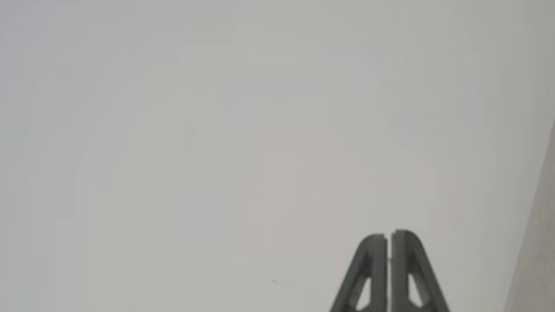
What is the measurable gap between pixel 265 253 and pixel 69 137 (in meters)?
0.270

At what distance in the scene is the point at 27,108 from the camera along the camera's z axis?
0.618m

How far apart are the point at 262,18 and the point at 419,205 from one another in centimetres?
29.0

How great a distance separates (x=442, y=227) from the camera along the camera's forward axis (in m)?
0.588

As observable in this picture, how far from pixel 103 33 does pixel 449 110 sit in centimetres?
39.5

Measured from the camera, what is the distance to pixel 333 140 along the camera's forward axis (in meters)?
0.578

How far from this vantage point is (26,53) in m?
0.594

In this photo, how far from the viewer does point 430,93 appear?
21.41 inches

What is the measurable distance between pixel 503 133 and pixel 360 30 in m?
0.212

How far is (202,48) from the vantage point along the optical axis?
22.40 inches

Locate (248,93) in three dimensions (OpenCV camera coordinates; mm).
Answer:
(-31, -72, 577)

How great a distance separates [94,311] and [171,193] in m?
0.225

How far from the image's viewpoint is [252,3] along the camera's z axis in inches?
21.54

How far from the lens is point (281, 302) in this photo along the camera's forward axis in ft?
2.184

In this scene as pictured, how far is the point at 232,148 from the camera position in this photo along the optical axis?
23.66 inches

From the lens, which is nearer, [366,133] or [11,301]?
[366,133]

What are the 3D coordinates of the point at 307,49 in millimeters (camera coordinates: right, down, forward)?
(36, -120, 553)

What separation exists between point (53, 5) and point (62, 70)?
0.226 ft

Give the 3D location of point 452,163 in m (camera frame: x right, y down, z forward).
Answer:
(0.217, 0.007, 0.565)

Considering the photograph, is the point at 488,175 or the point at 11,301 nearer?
the point at 488,175
